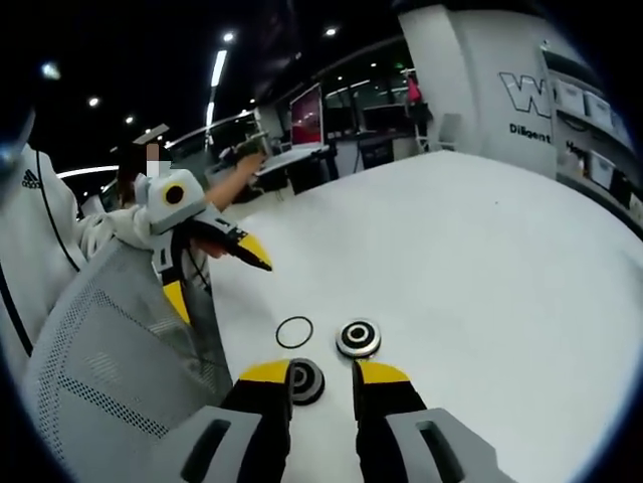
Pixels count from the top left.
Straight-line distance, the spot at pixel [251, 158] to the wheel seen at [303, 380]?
0.68 m
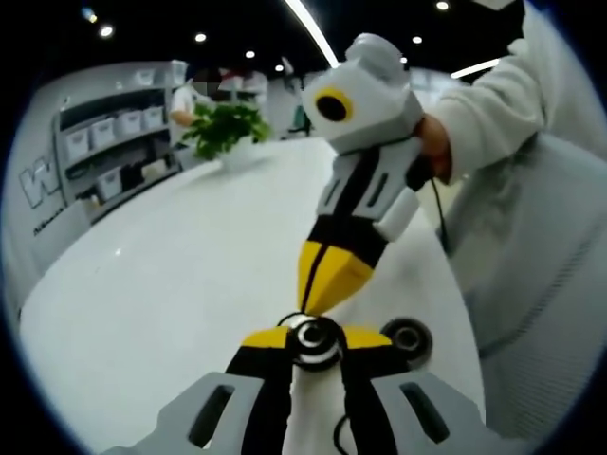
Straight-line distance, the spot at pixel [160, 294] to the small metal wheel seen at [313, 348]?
0.20 m
